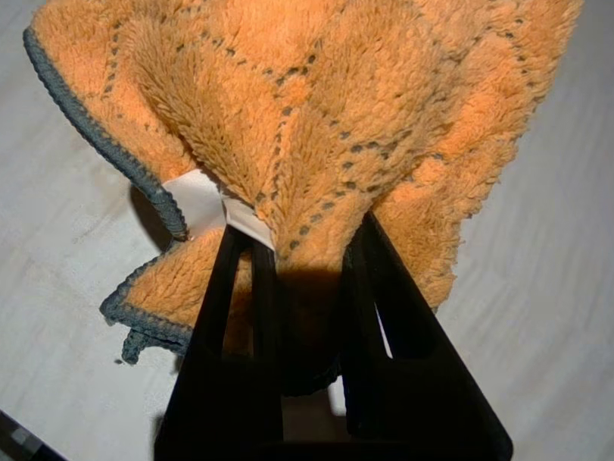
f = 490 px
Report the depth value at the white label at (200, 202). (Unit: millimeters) Maybe 121 millimeters.
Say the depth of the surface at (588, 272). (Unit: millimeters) Roughly 276 millimeters.
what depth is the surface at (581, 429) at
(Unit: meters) 0.26 meters.
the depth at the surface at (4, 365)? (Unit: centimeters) Maybe 24 centimeters.
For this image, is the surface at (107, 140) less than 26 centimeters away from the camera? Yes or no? Yes.
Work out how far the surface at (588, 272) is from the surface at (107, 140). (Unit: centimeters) Roughly 26 centimeters in a straight line.
